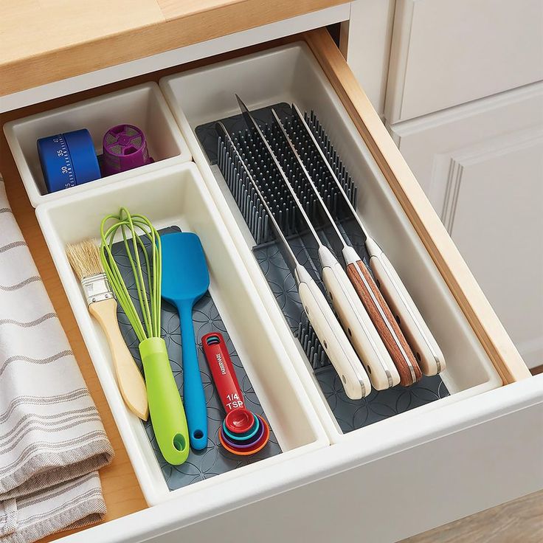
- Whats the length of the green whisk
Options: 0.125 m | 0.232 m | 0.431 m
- 0.232 m
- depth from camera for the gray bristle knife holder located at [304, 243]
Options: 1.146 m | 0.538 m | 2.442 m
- 1.146 m
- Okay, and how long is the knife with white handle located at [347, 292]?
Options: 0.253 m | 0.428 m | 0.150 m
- 0.253 m
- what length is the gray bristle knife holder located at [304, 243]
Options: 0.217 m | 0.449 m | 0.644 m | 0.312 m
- 0.312 m
